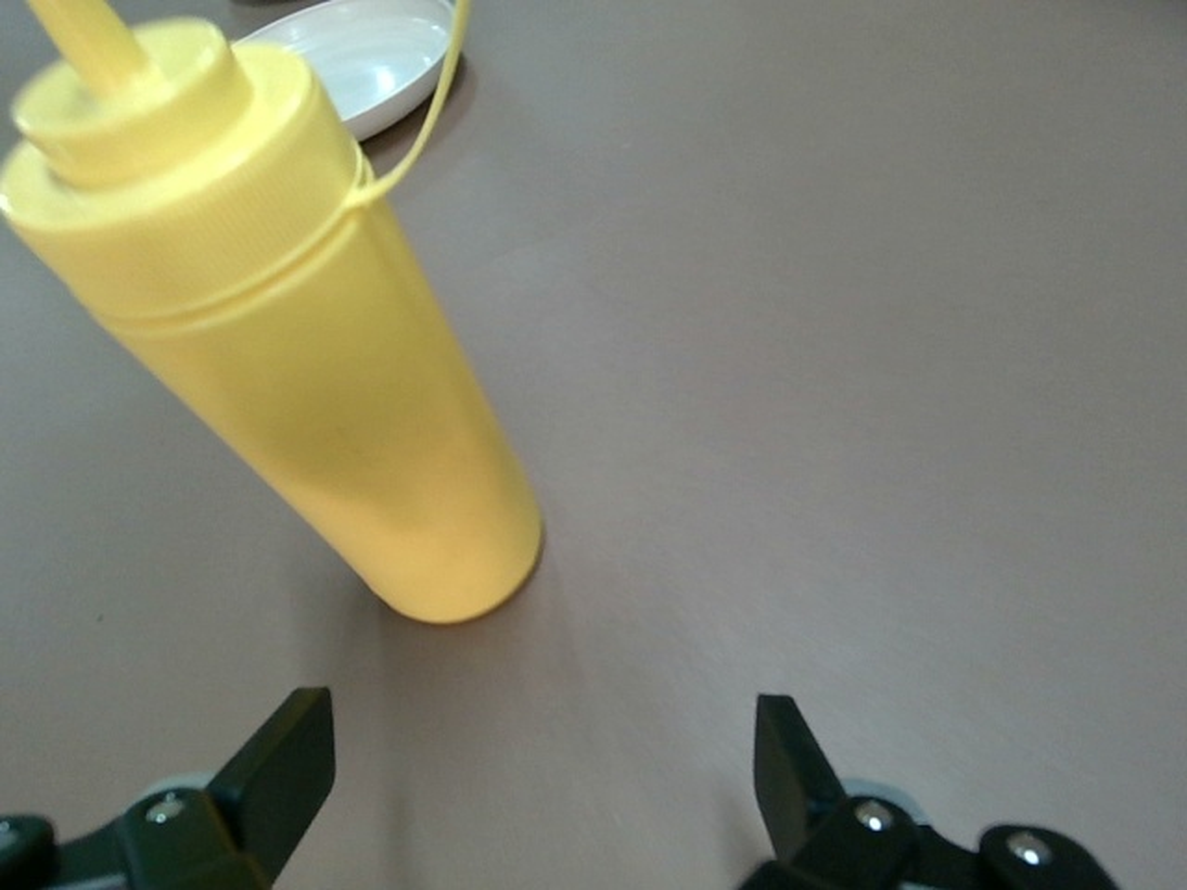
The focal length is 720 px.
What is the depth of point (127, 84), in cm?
11.1
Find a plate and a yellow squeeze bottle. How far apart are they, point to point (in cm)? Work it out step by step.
Plate: at (377, 50), depth ≈ 50.9 cm
Yellow squeeze bottle: at (188, 177), depth ≈ 10.7 cm
Offset in the image plane ≈ 26.1 cm
Depth offset = 50.9 − 10.7 = 40.2 cm
Straight-line distance = √(offset in the image plane² + depth offset²) = √(26.1² + 40.2²) = 47.9 cm
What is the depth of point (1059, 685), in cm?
18.9
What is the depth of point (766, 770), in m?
0.14
